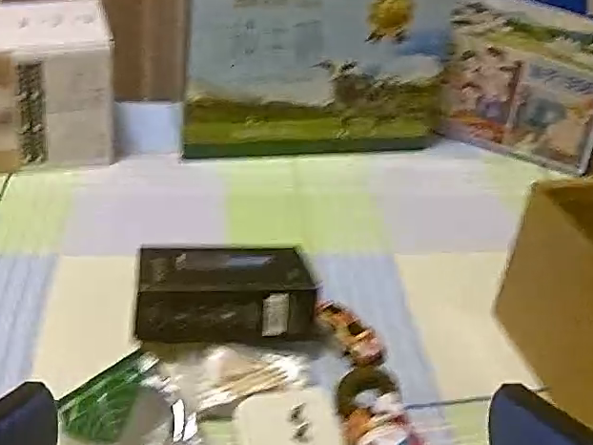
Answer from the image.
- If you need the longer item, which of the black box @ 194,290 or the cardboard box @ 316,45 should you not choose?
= the black box
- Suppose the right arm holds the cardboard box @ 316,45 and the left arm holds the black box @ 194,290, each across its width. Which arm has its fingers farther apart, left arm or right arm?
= right arm
